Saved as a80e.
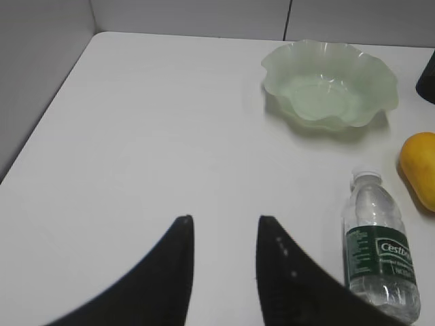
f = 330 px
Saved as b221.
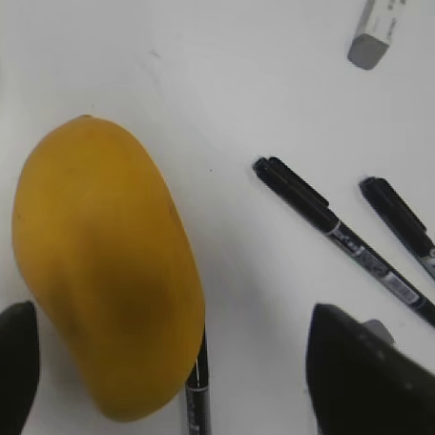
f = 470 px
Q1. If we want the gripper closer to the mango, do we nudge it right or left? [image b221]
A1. left

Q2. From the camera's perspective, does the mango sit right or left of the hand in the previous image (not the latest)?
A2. right

